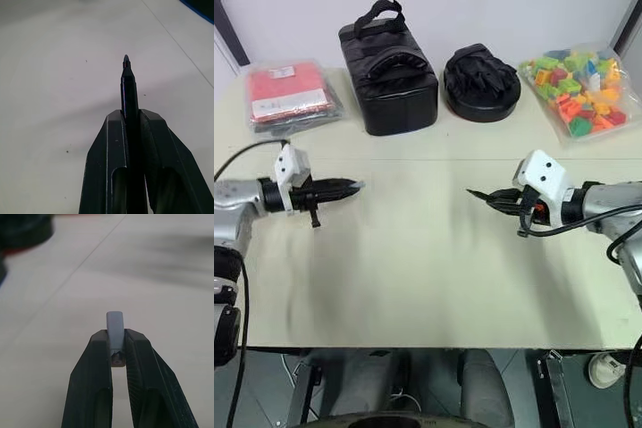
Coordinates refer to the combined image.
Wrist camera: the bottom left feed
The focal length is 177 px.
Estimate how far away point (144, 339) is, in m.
0.079
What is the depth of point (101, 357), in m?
0.069
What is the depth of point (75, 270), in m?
0.292
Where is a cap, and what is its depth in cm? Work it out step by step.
Location: (115, 331)
Edges: (114, 311), (117, 367)
Size in the image = sqrt((117 - 114)^2 + (367 - 311)^2) = 56 px
True size ≈ 3.0 cm
Distance = focal length * true size / size in the image = 177 * 3.0 / 56 = 9.5 cm
